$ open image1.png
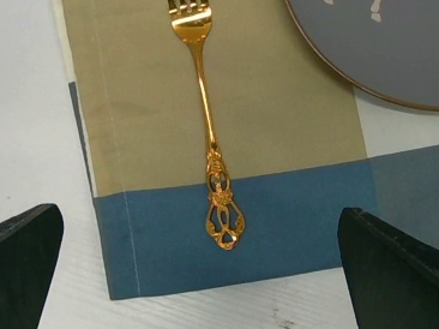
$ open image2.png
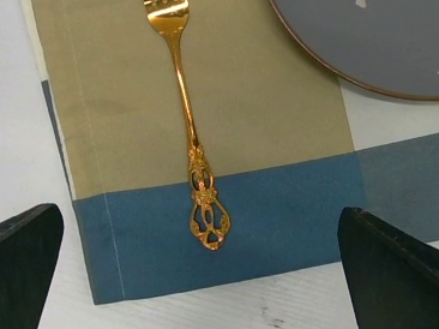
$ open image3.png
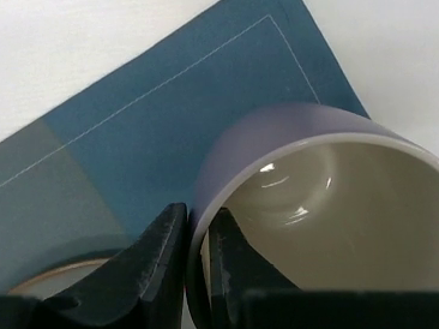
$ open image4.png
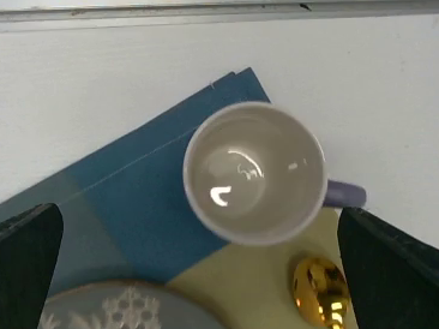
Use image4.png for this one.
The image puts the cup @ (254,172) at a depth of 351 millimetres.
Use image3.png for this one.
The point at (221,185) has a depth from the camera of 122 millimetres.
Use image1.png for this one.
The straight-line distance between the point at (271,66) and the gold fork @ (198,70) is 48 millimetres.
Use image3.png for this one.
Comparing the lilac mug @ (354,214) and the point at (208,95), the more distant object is the point at (208,95).
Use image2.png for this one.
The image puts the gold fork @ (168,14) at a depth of 292 millimetres.
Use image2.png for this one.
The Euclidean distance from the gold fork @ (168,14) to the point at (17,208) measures 161 millimetres.
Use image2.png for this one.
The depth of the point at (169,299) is 305 millimetres.
